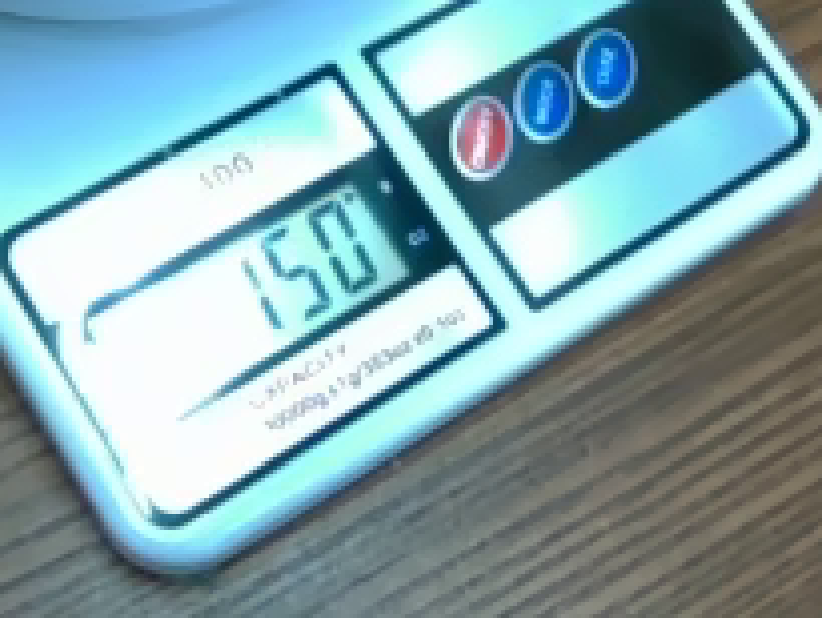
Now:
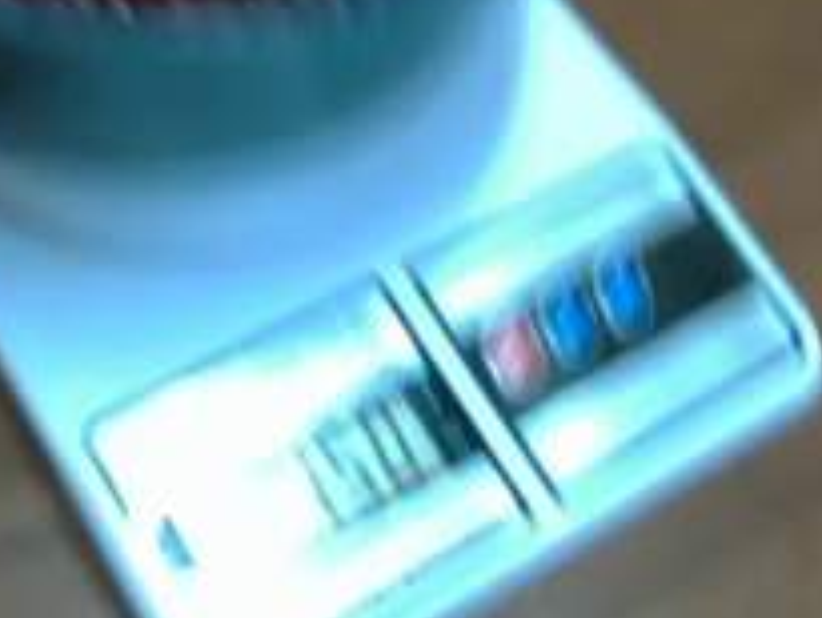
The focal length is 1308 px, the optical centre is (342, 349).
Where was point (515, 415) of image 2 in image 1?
[488, 218]
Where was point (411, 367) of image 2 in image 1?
[371, 167]
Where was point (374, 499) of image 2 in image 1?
[328, 314]
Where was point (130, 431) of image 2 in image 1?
[50, 245]
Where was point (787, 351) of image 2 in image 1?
[795, 143]
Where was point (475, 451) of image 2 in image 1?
[443, 259]
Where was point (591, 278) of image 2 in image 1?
[575, 65]
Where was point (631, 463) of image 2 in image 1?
[619, 269]
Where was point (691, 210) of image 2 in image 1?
out of view
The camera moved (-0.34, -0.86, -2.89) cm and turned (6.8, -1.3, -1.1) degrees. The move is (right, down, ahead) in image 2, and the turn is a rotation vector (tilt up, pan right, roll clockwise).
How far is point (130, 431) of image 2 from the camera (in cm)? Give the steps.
Match in image 1: (50, 245)
Lens distortion: small
With the camera's turn undone = (50, 245) rotated by (-6.8, 1.3, 1.1) degrees = (82, 395)
Shift in x = 82 - 130 = -48 px
Pixels from centre = 82 - 342 = -260 px
Depth = (focal length · move right - pixels from centre · move ahead) / shift = (1308 · (-0.34) - (-260) · (-2.89)) / (-48) = (-444.72 - 751.4) / (-48) = -1196.12 / (-48) = 24.9 cm
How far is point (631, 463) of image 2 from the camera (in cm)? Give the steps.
Match in image 1: (619, 269)
Lens distortion: small
With the camera's turn undone = (619, 269) rotated by (-6.8, 1.3, 1.1) degrees = (650, 430)
Shift in y = 430 - 463 = -33 px
Pixels from centre = 430 - 349 = 81 px
Depth = (focal length · move down - pixels from centre · move ahead) / shift = (1308 · (-0.86) - 81 · (-2.89)) / (-33) = (-1124.88 - (-234.09)) / (-33) = -890.79 / (-33) = 27.0 cm
